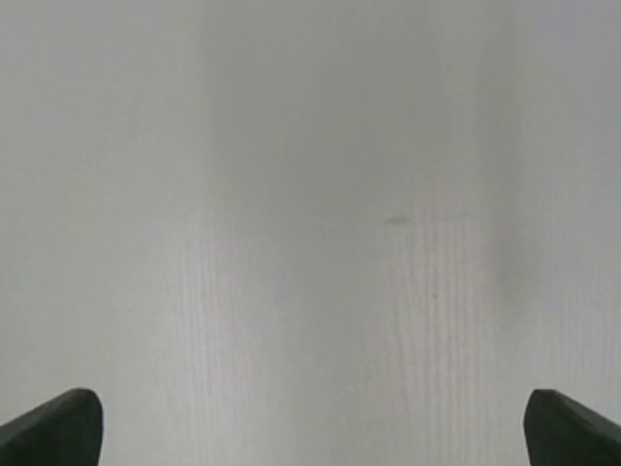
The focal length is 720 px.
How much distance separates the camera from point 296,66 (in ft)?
1.310

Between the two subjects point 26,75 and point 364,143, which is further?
point 26,75

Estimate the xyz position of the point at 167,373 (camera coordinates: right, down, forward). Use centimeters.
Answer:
(-8.8, 8.7, 43.7)

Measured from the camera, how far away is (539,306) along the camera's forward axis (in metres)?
0.357

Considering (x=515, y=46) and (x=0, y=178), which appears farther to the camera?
(x=0, y=178)

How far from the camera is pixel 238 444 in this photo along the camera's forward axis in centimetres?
42.1

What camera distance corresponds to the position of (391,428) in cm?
38.7

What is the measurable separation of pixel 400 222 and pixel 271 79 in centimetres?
10.7

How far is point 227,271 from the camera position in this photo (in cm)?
41.9

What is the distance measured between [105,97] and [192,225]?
0.316ft

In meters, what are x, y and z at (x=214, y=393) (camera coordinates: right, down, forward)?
(-0.058, 0.097, 0.425)

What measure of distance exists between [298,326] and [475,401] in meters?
0.106

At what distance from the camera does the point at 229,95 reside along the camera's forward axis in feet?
1.360

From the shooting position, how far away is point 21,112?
0.467 metres

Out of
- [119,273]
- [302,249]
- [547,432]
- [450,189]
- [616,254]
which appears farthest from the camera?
[119,273]

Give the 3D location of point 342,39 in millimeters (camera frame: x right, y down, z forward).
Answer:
(17, -102, 389)

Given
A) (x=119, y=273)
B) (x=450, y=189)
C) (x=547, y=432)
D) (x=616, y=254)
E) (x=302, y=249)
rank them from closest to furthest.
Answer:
(x=547, y=432)
(x=616, y=254)
(x=450, y=189)
(x=302, y=249)
(x=119, y=273)

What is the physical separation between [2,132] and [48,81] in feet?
0.160

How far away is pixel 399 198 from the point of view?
0.381 m

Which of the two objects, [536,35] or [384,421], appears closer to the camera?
[536,35]

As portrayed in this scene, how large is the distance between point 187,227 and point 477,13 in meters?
0.199

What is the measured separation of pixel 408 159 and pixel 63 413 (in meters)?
0.279

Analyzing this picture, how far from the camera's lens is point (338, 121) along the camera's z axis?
1.285 ft
